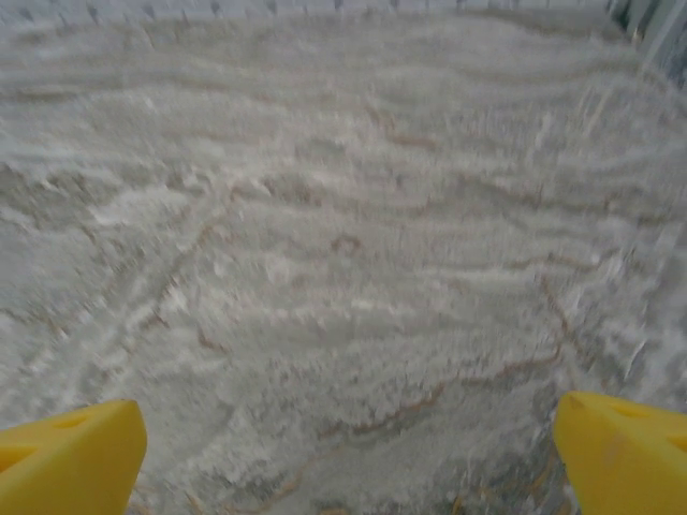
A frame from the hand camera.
Relative to the camera, point (394, 165) sits at a depth of 25 cm.
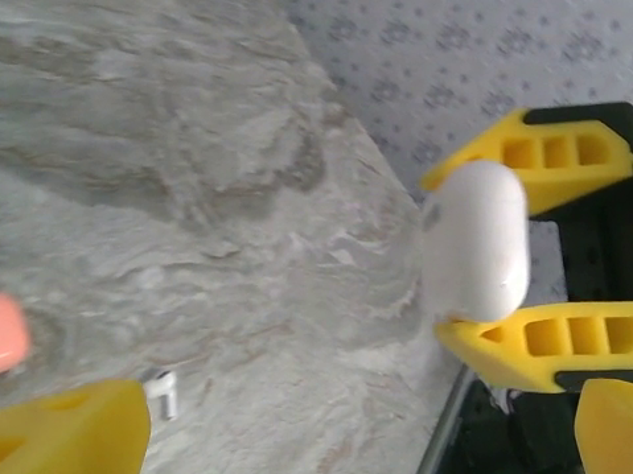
Relative to the camera, point (23, 69) sits at a depth of 40 cm.
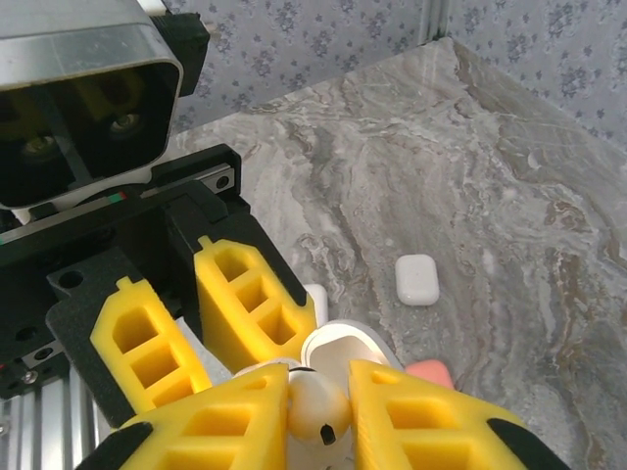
Relative to the camera, point (314, 443) sits at a depth of 8 cm.
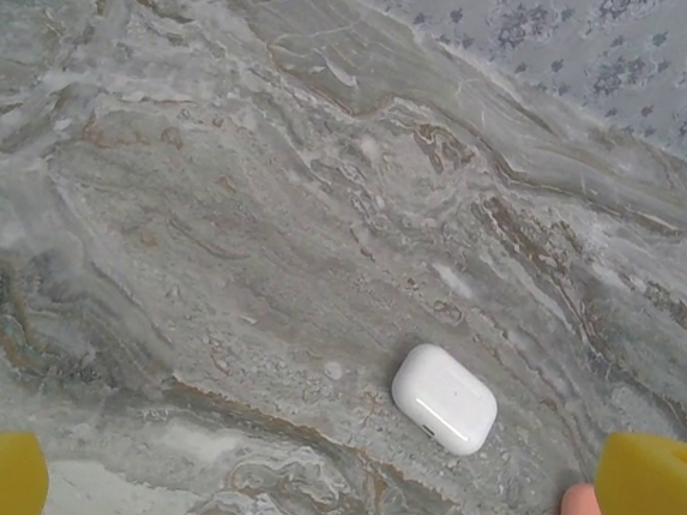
Relative to the camera, point (302, 467) sits at a depth of 27 cm.
